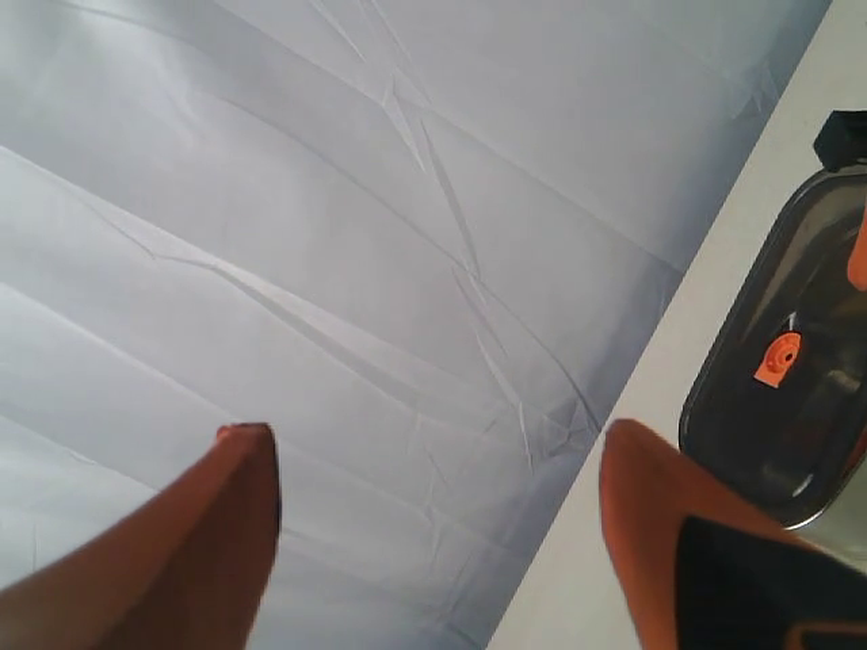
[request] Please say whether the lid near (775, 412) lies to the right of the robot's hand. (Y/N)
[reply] Y.
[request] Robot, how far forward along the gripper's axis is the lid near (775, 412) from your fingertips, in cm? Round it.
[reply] 26
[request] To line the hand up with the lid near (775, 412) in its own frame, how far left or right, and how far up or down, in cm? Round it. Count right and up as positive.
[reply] 21, -14
